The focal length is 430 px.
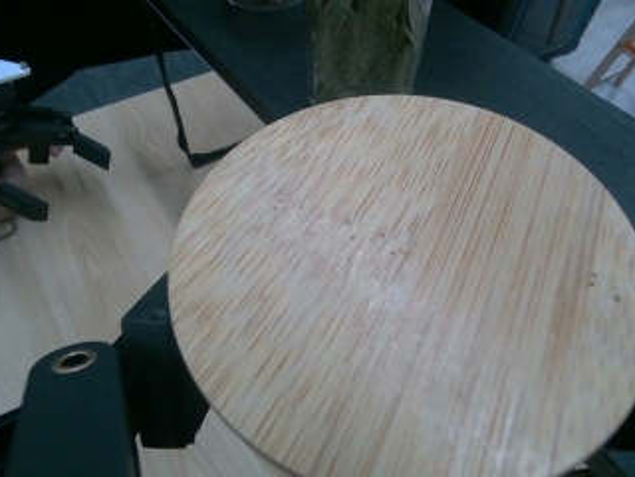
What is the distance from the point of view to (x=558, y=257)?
0.068 meters

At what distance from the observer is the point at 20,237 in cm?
48.3

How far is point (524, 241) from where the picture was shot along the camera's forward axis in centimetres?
7.0

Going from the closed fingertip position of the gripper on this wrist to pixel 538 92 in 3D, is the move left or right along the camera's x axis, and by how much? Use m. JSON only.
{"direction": "right", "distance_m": 0.142}

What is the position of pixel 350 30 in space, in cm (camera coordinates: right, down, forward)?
(1.8, -11.0, 22.7)

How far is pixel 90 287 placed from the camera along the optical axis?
44.9 centimetres

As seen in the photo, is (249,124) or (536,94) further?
(249,124)

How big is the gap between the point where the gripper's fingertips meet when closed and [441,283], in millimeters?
45

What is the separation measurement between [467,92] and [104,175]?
43.6 cm

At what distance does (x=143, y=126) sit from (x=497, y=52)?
1.492ft

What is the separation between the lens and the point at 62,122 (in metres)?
0.468

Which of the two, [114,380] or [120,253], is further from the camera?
[120,253]

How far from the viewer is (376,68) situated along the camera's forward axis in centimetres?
24.3

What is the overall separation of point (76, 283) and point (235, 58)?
0.289 meters

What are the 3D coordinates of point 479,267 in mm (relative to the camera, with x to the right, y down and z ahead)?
(26, 5, 68)

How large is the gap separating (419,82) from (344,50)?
8.9 centimetres

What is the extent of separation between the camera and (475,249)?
0.230 ft

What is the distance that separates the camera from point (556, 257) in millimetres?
68

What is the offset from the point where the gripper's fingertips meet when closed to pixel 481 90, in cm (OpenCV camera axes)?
(10.0, -11.1, 18.5)

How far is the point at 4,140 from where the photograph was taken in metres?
0.431

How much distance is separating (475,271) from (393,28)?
0.197 m

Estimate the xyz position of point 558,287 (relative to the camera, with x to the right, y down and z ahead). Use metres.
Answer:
(0.038, 0.008, 0.065)

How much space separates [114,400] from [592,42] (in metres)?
2.448

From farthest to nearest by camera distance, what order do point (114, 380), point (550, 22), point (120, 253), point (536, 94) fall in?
point (550, 22), point (120, 253), point (536, 94), point (114, 380)

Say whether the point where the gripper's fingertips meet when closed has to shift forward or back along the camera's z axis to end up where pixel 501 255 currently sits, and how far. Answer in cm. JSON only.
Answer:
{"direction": "back", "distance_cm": 4.2}

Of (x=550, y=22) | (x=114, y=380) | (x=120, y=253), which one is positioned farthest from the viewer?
(x=550, y=22)
